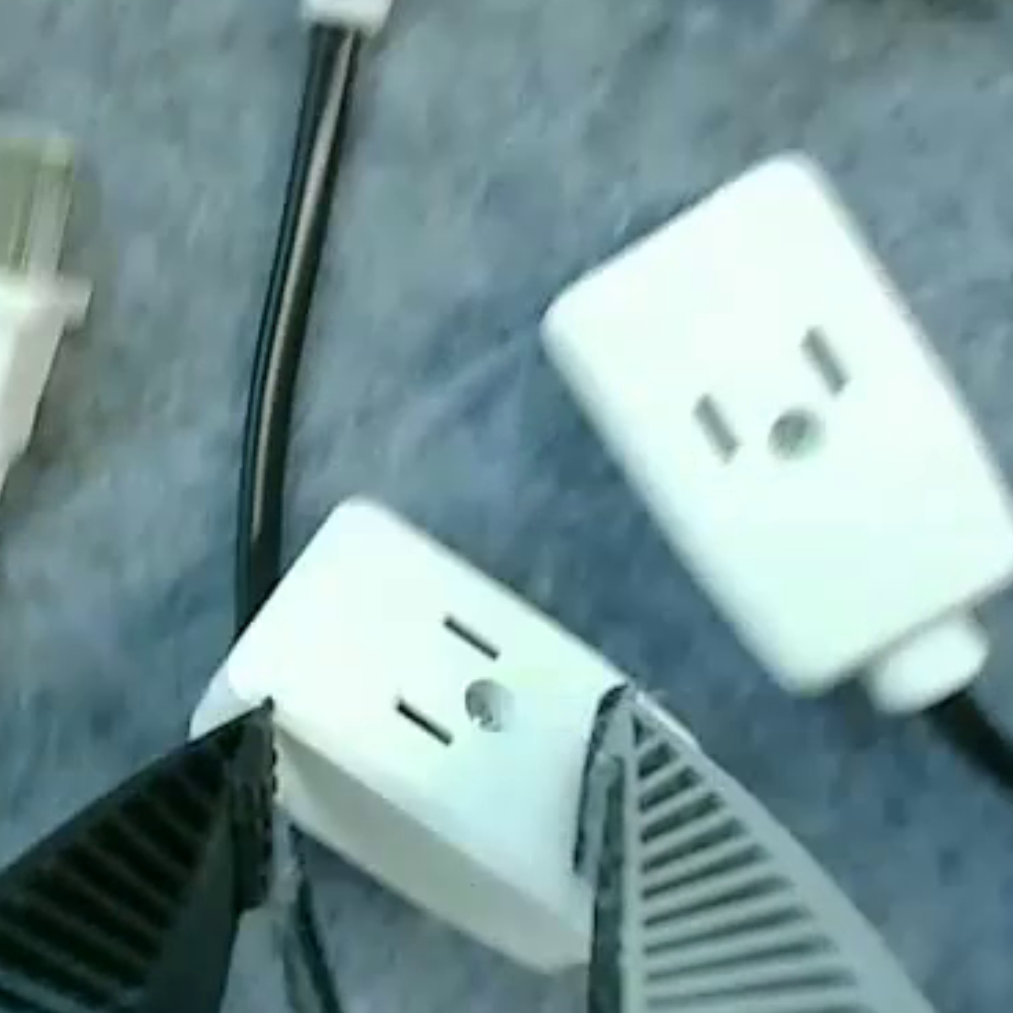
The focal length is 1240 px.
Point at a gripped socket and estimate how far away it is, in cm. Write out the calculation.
Position in the image: (408, 758)
Endpoints: (364, 869), (541, 613)
Size in pixels = sqrt((541 - 364)**2 + (869 - 613)**2) = 311 px
Actual size ~ 3.6 cm
Distance from the camera = focal length * actual size / size in pixels = 1240 * 3.6 / 311 = 14.4 cm
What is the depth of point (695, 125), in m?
0.14
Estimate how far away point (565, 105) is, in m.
0.14
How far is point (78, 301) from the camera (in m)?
0.14
